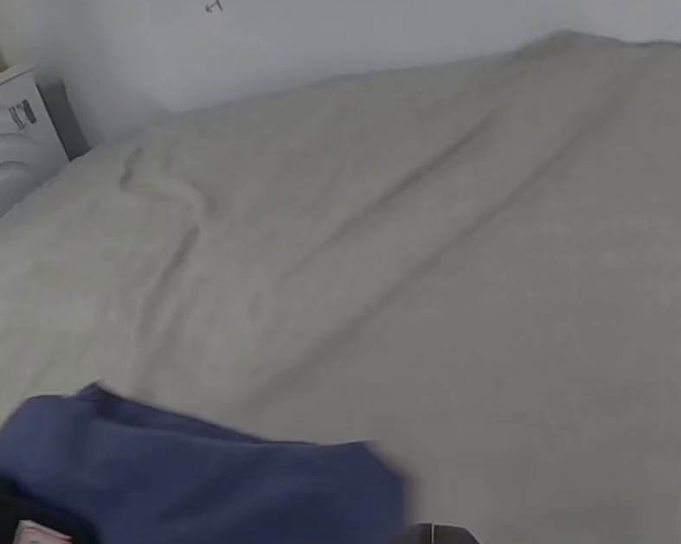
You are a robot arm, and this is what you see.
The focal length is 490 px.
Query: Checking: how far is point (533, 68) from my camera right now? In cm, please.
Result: ~70.5 cm
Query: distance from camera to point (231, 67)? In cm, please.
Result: ~119.9 cm
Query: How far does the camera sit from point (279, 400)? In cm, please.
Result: ~27.2 cm
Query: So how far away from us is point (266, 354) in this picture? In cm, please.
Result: ~31.0 cm
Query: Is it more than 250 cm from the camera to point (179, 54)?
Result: no
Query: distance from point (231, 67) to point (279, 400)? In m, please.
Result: ~1.132 m
